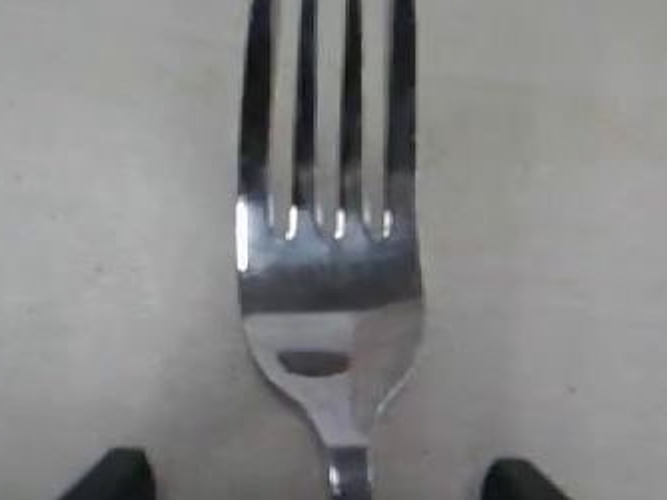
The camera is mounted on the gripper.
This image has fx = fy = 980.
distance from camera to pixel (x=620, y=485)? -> 5 in
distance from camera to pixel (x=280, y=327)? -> 5 in
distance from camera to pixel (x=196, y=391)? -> 5 in
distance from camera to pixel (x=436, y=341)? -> 5 in
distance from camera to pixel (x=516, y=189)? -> 5 in
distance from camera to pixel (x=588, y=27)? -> 6 in
